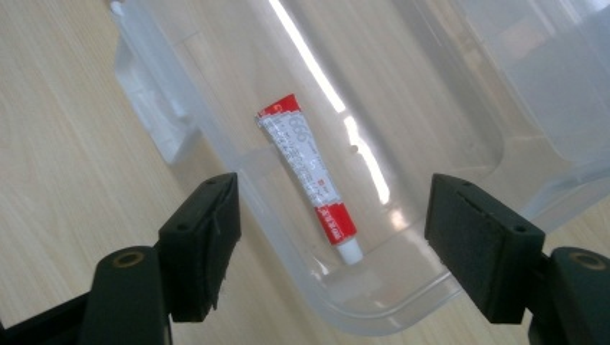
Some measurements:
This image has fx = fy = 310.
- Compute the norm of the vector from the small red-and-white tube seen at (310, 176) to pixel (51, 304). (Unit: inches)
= 8.2
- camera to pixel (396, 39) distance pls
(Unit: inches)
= 9.4
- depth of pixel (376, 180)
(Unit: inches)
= 9.2
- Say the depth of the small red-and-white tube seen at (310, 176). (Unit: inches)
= 8.5
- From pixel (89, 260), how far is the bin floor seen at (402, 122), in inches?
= 10.0
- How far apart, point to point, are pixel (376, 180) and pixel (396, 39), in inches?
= 4.3
